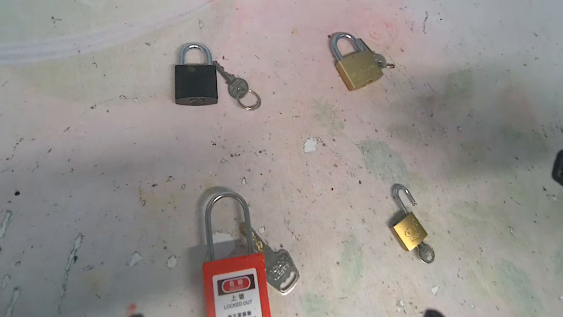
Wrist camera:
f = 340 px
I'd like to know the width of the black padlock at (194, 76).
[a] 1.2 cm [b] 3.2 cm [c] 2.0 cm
[b]

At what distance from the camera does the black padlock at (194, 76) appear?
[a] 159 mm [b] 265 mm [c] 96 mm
[b]

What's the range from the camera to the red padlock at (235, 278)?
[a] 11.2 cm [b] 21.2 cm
[b]

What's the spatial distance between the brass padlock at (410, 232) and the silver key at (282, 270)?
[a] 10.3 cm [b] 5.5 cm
[a]

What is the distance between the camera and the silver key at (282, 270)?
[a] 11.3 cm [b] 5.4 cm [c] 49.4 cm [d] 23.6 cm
[d]

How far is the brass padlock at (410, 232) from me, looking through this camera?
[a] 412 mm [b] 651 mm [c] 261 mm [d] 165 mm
[c]

